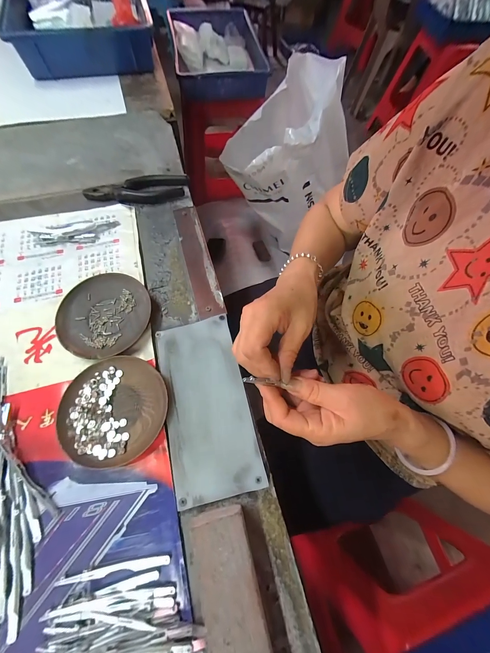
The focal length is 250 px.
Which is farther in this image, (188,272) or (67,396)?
(188,272)

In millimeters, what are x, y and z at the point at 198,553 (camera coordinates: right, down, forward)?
(-41, 198, 217)

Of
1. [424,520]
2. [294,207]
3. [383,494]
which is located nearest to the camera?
[383,494]

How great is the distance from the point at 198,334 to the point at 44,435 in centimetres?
20.1

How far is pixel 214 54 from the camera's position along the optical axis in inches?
35.00

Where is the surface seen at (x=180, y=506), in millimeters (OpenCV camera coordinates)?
(-65, 181, 249)

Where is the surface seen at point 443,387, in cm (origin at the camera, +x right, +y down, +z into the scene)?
(18.9, 5.8, 23.7)

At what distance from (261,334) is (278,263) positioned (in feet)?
3.025

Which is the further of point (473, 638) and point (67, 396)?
point (473, 638)

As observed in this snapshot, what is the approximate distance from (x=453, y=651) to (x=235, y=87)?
1.311m

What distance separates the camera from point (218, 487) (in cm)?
25.2

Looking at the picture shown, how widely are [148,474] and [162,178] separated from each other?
0.442 meters

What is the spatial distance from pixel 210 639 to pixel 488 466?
30.5 cm

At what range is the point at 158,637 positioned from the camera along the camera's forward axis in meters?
0.207

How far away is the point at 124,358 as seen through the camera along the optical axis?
0.298 m

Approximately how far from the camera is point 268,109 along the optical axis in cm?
71.2

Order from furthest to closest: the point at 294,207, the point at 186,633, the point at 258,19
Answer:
the point at 258,19 → the point at 294,207 → the point at 186,633

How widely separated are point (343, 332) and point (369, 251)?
0.111 meters

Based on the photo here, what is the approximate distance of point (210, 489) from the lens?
0.251 m

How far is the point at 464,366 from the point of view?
0.723 ft

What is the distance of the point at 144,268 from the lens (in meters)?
0.360

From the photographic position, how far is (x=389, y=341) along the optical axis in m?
0.285

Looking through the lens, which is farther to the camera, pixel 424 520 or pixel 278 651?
pixel 424 520
